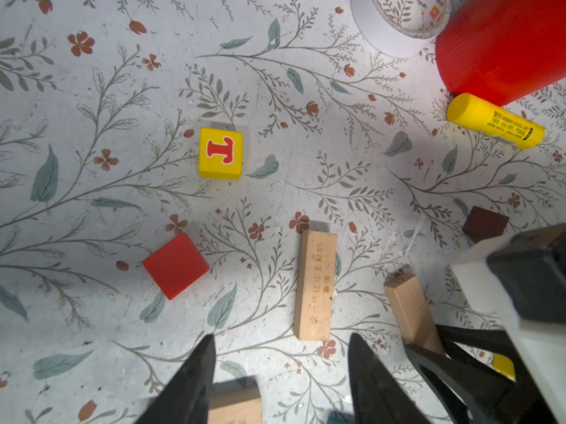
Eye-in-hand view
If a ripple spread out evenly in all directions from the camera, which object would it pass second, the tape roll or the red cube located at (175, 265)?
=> the tape roll
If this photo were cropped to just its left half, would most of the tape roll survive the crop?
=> no
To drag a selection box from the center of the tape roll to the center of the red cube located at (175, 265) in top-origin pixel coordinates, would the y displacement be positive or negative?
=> positive
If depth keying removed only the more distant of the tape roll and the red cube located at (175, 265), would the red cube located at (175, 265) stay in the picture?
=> yes
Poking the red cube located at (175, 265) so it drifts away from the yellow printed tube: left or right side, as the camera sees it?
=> right
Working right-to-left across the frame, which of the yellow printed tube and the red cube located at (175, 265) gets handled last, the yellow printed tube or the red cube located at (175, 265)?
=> the red cube
